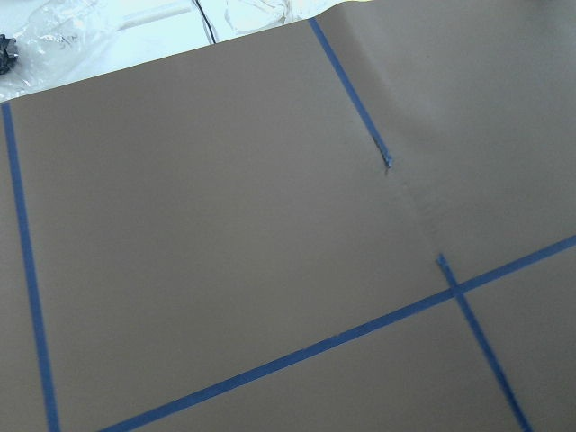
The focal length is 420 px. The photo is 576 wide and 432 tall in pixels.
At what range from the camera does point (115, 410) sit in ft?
1.247

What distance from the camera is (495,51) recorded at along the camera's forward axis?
0.560 metres

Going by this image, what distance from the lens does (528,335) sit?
42.0 centimetres

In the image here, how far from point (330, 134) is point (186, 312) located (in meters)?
0.260

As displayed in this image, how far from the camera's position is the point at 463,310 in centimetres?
42.7

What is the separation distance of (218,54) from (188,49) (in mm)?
162

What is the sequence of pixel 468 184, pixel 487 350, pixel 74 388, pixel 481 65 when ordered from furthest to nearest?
pixel 481 65 → pixel 468 184 → pixel 487 350 → pixel 74 388

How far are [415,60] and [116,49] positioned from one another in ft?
1.497

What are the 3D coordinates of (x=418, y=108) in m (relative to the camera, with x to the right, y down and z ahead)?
(0.162, -0.137, 0.520)

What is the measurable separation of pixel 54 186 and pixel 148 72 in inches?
7.12

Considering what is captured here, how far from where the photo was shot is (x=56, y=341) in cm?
40.1

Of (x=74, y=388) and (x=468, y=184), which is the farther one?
(x=468, y=184)

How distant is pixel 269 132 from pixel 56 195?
0.248 metres

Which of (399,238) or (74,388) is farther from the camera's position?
(399,238)

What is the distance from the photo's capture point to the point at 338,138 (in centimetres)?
49.9

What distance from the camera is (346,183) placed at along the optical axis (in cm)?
47.7

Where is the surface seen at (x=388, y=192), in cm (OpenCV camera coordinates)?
(11.3, -3.0, 47.4)

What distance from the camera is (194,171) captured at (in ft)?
1.559

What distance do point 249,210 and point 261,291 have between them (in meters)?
0.091

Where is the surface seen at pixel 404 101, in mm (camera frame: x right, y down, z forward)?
(145, -146, 523)

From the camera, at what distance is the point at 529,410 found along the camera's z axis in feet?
1.289

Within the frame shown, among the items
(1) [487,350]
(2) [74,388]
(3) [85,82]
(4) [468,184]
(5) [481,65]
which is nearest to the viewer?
(2) [74,388]

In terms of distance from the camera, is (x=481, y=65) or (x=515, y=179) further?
(x=481, y=65)
